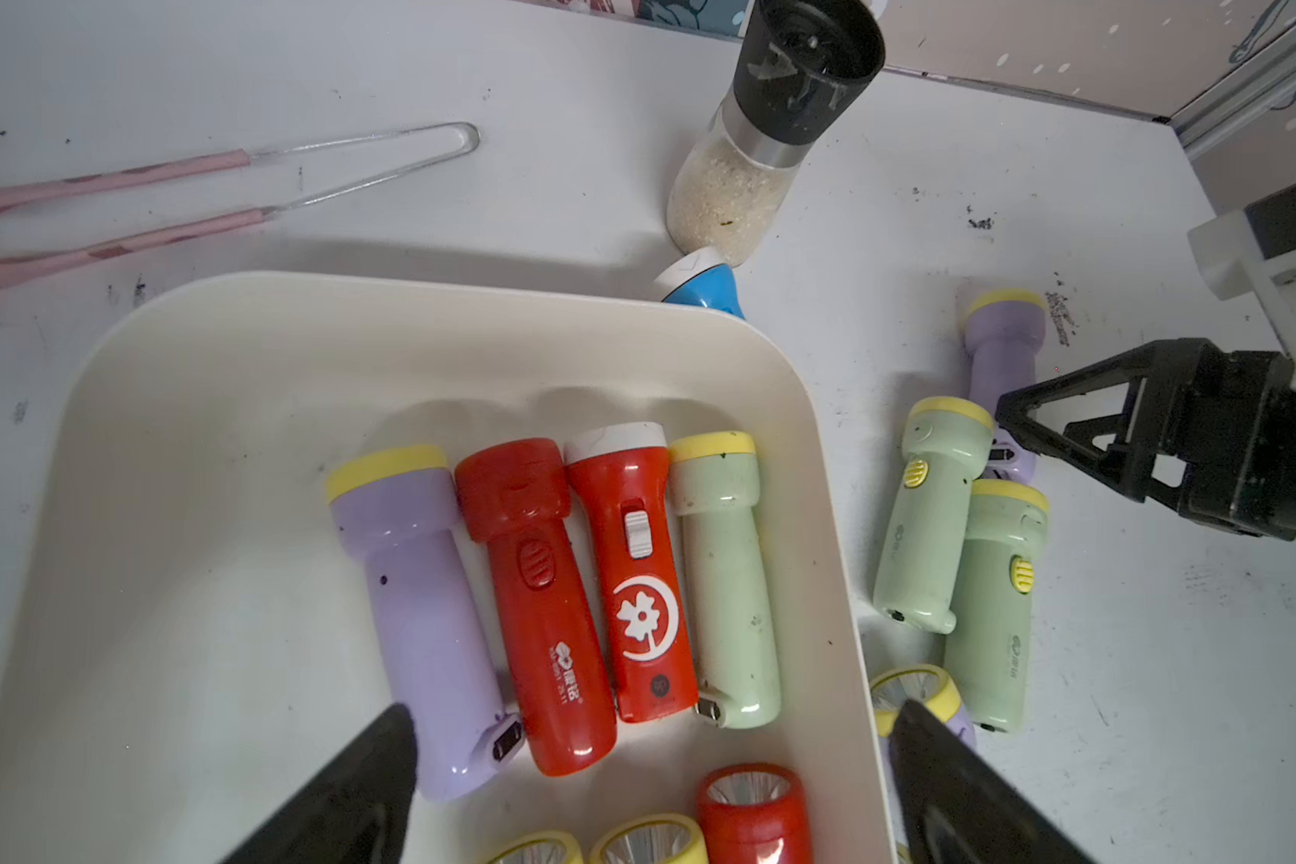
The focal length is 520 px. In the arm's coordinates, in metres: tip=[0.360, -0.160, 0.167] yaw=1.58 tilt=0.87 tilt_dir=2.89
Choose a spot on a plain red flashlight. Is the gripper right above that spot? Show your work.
Plain red flashlight: at (535, 609)
Spot straight below the gripper: (565, 680)
Error right in the image ~ -0.013 m
Error up in the image ~ 0.024 m
Image right, in the arm's axes = (cos(yaw), sin(yaw)) = (cos(1.58), sin(1.58)) = (-0.009, 1.000)
Image up, in the arm's axes = (-sin(yaw), cos(yaw)) = (-1.000, -0.009)
Move = error right * image right + error up * image up = -0.013 * (-0.009, 1.000) + 0.024 * (-1.000, -0.009) = (-0.024, -0.013) m
Target = tip + move = (0.360, -0.160) + (-0.024, -0.013) = (0.336, -0.173) m
Distance to move = sqrt((-0.024)**2 + (-0.013)**2) = 0.027 m
Lined up (within 0.02 m)? 0.027 >= 0.02, so no
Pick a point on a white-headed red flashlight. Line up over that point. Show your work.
White-headed red flashlight: at (638, 585)
Spot straight below the gripper: (565, 680)
Error right in the image ~ 0.028 m
Error up in the image ~ 0.033 m
Image right, in the arm's axes = (cos(yaw), sin(yaw)) = (cos(1.58), sin(1.58)) = (-0.009, 1.000)
Image up, in the arm's axes = (-sin(yaw), cos(yaw)) = (-1.000, -0.009)
Move = error right * image right + error up * image up = 0.028 * (-0.009, 1.000) + 0.033 * (-1.000, -0.009) = (-0.033, 0.028) m
Target = tip + move = (0.360, -0.160) + (-0.033, 0.028) = (0.327, -0.132) m
Distance to move = sqrt((-0.033)**2 + 0.028**2) = 0.043 m
Lined up before moving (within 0.02 m)? 0.043 >= 0.02, so no
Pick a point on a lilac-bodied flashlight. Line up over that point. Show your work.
Lilac-bodied flashlight: at (415, 618)
Spot straight below the gripper: (565, 680)
Error right in the image ~ -0.056 m
Error up in the image ~ 0.021 m
Image right, in the arm's axes = (cos(yaw), sin(yaw)) = (cos(1.58), sin(1.58)) = (-0.009, 1.000)
Image up, in the arm's axes = (-sin(yaw), cos(yaw)) = (-1.000, -0.009)
Move = error right * image right + error up * image up = -0.056 * (-0.009, 1.000) + 0.021 * (-1.000, -0.009) = (-0.020, -0.056) m
Target = tip + move = (0.360, -0.160) + (-0.020, -0.056) = (0.340, -0.216) m
Distance to move = sqrt((-0.020)**2 + (-0.056)**2) = 0.059 m
Lined up before moving (within 0.02 m)? 0.059 >= 0.02, so no
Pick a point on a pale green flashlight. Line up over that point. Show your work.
Pale green flashlight: at (727, 585)
Spot straight below the gripper: (565, 680)
Error right in the image ~ 0.069 m
Error up in the image ~ 0.034 m
Image right, in the arm's axes = (cos(yaw), sin(yaw)) = (cos(1.58), sin(1.58)) = (-0.009, 1.000)
Image up, in the arm's axes = (-sin(yaw), cos(yaw)) = (-1.000, -0.009)
Move = error right * image right + error up * image up = 0.069 * (-0.009, 1.000) + 0.034 * (-1.000, -0.009) = (-0.035, 0.069) m
Target = tip + move = (0.360, -0.160) + (-0.035, 0.069) = (0.325, -0.091) m
Distance to move = sqrt((-0.035)**2 + 0.069**2) = 0.077 m
Lined up before moving (within 0.02 m)? 0.077 >= 0.02, so no
